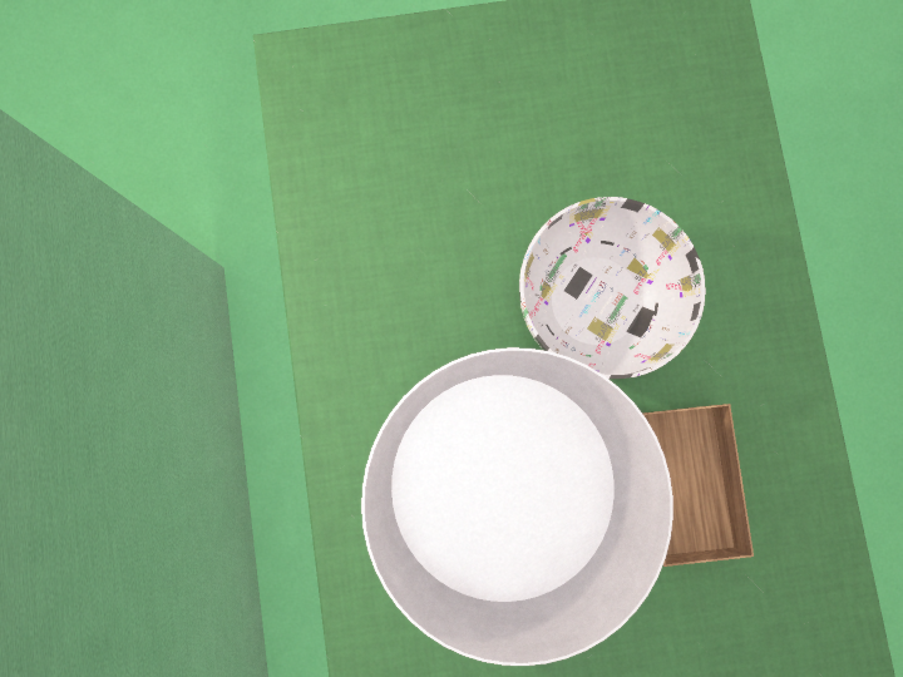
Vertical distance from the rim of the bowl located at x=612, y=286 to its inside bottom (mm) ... 72 millimeters
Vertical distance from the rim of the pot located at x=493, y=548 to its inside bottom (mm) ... 149 millimeters
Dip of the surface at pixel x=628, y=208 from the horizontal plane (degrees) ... 83 deg
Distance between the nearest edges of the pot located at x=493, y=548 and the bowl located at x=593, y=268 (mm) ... 6 millimeters
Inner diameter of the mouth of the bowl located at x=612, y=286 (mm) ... 157 millimeters
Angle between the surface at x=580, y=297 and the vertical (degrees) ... 90 deg
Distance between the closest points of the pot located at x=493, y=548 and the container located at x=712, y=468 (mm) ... 20 millimeters
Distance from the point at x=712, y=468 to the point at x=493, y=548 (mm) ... 225 millimeters
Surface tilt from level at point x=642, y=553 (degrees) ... 88 deg
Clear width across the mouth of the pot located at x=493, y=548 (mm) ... 228 millimeters
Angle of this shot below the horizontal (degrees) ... 83 deg
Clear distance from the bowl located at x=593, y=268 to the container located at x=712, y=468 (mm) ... 38 millimeters
